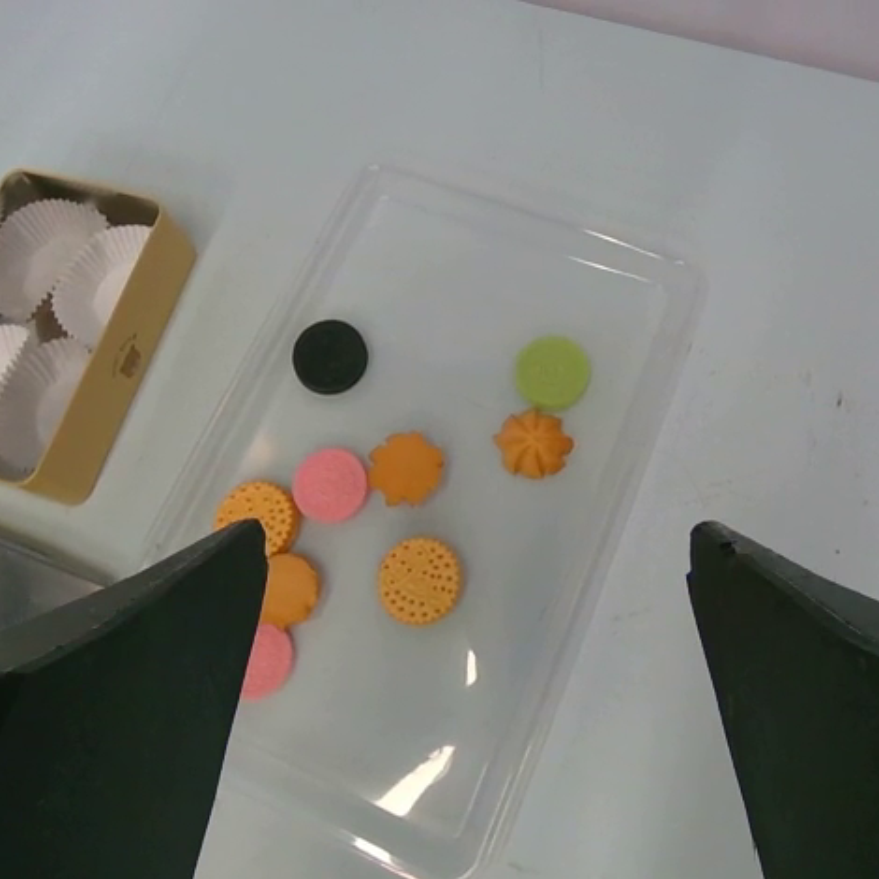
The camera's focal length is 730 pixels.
Prompt: Does the small brown box @ column 70, row 466 appear somewhere other than left of the photo's centre?
Response: No.

Prompt: If the image were mistakenly rotated 180 degrees, which side of centre would the small brown box @ column 70, row 466 land on, left or right?
Response: Right.

Prompt: If the right side of the image is trimmed away right up to the gripper, is the black cookie removed?
Response: No.

Prompt: From the camera's view, which way would the black cookie have to be slid to move it toward the gripper, right or left?
Response: Right.

